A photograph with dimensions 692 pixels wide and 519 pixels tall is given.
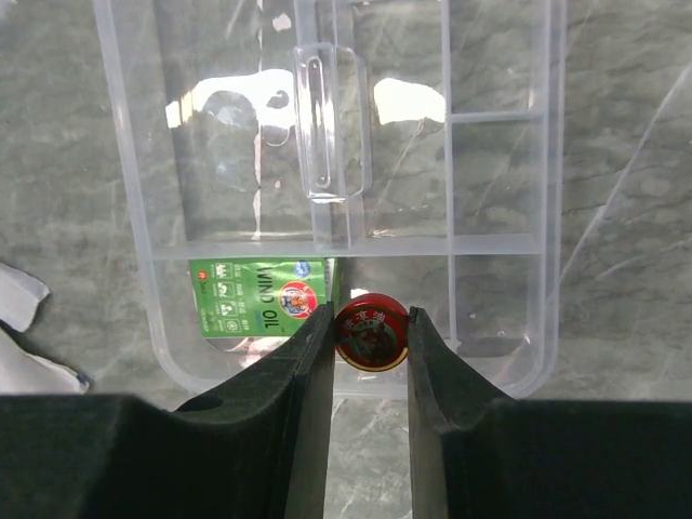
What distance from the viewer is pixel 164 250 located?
214 millimetres

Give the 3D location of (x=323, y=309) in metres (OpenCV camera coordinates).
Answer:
(-0.006, 0.015, 0.138)

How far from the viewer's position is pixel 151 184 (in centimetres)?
20.8

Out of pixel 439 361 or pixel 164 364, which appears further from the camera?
pixel 164 364

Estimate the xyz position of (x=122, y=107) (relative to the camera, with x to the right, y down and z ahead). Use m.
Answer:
(-0.092, -0.063, 0.203)

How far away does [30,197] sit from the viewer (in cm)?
22.4

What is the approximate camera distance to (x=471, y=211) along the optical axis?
0.586 feet

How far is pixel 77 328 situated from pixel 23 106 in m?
0.101

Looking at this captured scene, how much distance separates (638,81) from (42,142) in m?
0.242

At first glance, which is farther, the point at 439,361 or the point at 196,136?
the point at 196,136

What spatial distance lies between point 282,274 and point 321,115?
0.208 feet

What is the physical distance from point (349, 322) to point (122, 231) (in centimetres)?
12.7

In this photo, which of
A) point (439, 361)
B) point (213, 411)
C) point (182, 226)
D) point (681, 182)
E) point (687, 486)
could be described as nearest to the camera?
point (687, 486)

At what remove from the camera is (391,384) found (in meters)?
0.204

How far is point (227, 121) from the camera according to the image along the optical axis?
0.194 metres

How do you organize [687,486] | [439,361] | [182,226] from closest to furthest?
[687,486] < [439,361] < [182,226]

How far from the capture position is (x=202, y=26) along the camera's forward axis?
0.613 feet

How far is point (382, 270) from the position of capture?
0.193 meters

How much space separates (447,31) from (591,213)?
0.282 ft

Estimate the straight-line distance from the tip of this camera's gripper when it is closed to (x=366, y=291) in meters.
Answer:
0.048

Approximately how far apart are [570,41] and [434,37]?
0.048 m

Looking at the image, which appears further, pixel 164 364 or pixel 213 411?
pixel 164 364

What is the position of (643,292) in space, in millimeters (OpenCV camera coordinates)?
(115, 13, 170)

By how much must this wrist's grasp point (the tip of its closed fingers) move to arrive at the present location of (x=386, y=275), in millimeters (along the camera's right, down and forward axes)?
(8, -12, 44)

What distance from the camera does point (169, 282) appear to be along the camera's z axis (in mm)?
217

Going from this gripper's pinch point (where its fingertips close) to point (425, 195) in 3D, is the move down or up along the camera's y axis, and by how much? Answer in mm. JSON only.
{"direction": "up", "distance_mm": 43}

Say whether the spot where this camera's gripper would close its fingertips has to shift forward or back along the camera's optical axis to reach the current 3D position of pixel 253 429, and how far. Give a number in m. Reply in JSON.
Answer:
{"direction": "back", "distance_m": 0.092}
